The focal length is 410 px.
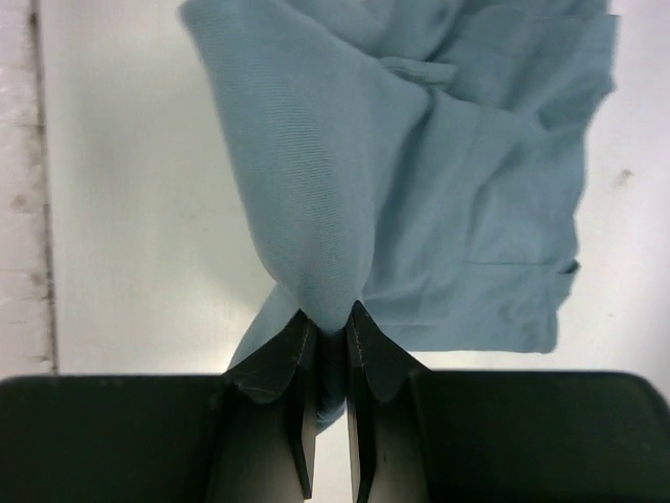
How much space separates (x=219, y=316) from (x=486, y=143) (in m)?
0.216

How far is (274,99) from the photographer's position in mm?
110

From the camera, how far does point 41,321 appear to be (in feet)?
0.824

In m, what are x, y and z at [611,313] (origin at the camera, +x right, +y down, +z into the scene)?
(0.282, 0.064, 0.410)

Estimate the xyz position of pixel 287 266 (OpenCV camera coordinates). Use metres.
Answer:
(-0.013, 0.005, 0.119)

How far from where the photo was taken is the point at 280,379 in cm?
7.6

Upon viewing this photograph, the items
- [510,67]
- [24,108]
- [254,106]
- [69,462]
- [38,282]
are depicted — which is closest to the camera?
[69,462]

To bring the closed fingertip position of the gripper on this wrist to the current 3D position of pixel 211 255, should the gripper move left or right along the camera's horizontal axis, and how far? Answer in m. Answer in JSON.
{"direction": "left", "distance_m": 0.078}

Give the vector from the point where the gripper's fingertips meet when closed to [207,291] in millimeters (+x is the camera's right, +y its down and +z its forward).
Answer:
(-83, 8, 129)

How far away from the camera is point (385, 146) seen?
0.788 ft

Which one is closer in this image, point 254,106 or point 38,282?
point 254,106

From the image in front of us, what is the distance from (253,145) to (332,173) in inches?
0.90

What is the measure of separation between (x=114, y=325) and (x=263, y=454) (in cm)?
25.0

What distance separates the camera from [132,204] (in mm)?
248

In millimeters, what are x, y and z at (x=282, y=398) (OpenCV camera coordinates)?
(-7, 22, 61)

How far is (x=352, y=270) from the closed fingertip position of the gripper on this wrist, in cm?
2.8

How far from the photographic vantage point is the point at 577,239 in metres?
0.354

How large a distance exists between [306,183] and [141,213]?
175mm

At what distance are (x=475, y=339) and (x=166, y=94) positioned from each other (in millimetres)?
293

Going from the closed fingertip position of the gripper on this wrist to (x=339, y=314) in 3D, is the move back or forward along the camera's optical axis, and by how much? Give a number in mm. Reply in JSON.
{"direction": "back", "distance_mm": 28}

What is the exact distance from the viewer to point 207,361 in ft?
0.962

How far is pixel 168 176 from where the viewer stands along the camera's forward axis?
0.817 ft

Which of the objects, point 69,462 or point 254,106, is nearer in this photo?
point 69,462

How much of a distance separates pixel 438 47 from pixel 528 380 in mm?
273

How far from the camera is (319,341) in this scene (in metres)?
0.121

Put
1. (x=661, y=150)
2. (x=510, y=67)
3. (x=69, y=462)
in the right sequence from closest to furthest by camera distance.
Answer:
1. (x=69, y=462)
2. (x=510, y=67)
3. (x=661, y=150)

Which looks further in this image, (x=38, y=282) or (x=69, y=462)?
(x=38, y=282)
